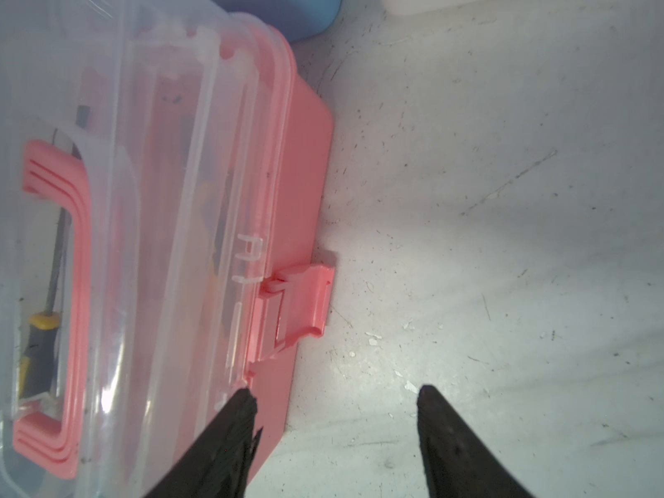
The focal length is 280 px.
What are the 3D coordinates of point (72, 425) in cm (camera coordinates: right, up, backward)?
(-11.8, -7.5, -12.9)

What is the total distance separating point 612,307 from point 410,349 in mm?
107

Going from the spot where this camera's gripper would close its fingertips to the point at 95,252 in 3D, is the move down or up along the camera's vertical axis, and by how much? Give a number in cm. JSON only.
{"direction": "up", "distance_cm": 4.8}

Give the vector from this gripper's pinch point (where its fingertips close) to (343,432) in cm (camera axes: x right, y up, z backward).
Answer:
(0.8, -7.6, -11.1)

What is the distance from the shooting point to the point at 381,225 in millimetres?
185

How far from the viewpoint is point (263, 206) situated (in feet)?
0.43

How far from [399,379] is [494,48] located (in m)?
0.20

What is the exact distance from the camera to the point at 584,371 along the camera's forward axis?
0.15 metres

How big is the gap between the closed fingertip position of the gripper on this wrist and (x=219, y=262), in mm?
75

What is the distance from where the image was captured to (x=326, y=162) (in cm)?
19.0

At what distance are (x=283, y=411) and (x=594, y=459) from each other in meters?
0.19

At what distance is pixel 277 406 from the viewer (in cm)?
20.0

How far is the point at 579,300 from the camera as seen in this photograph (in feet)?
0.49

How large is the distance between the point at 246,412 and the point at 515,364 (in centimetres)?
15.2

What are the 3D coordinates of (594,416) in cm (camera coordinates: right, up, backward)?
(14.0, -8.3, -14.9)

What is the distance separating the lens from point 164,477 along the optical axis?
0.06m

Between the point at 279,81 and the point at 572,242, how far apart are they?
0.545 feet

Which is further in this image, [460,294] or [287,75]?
[460,294]

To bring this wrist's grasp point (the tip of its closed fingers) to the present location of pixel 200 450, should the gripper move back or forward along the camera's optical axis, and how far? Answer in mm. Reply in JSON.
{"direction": "back", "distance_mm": 28}

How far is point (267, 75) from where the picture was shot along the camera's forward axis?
0.12 metres

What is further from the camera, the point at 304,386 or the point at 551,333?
the point at 304,386

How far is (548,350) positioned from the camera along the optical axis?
0.15 meters

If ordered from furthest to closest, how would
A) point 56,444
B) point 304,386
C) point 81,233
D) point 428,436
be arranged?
point 304,386 > point 56,444 > point 81,233 > point 428,436

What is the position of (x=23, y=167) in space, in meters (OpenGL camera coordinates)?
(-0.129, 0.032, -0.117)

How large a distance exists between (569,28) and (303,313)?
0.21 metres

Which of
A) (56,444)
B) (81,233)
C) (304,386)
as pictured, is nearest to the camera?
(81,233)

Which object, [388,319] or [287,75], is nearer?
[287,75]
